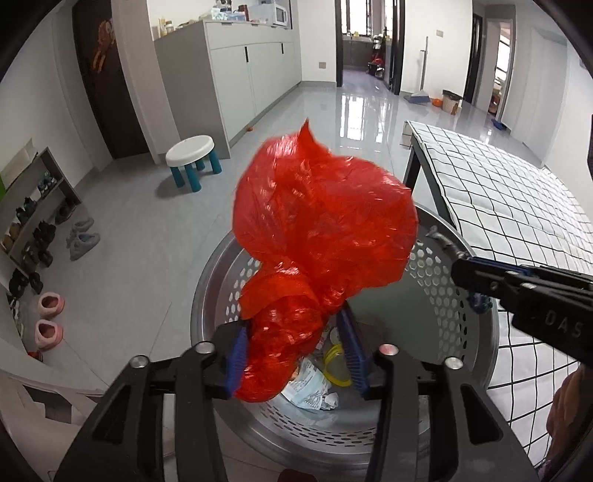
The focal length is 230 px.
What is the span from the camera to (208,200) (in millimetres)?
994

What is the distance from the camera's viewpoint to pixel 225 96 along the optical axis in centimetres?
100.8

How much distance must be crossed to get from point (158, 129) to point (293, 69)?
5.812ft

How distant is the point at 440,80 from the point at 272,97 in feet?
7.094

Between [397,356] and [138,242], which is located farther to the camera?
[138,242]

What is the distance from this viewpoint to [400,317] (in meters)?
0.294

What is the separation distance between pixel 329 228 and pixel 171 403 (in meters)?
0.690

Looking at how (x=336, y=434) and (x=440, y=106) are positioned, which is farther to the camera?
(x=440, y=106)

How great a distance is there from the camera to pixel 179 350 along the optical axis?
0.574m

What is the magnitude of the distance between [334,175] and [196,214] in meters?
0.959

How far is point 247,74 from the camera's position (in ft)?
3.740

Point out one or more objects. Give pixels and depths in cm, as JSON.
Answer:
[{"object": "red plastic bag", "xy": [322, 237], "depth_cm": 10.3}, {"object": "grey perforated basket", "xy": [437, 267], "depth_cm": 22.0}]

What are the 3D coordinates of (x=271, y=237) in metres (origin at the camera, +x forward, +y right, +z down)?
(0.113, -0.012, -0.005)

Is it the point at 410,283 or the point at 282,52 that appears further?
the point at 282,52

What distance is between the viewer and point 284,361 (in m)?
0.090

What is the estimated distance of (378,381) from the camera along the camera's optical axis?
6.2 centimetres

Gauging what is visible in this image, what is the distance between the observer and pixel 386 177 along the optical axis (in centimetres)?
10.2

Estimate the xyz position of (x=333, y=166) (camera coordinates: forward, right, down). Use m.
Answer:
(0.107, 0.018, -0.041)
